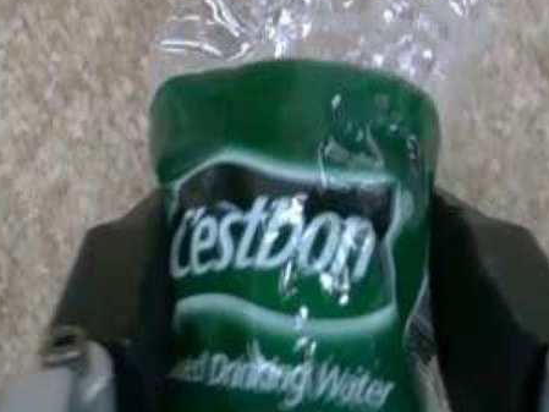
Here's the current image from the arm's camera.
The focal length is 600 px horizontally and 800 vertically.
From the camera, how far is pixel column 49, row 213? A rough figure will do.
143mm

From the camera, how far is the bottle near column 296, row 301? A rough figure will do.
98mm

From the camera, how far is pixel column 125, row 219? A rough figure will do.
108mm

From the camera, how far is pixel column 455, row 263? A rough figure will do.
109mm

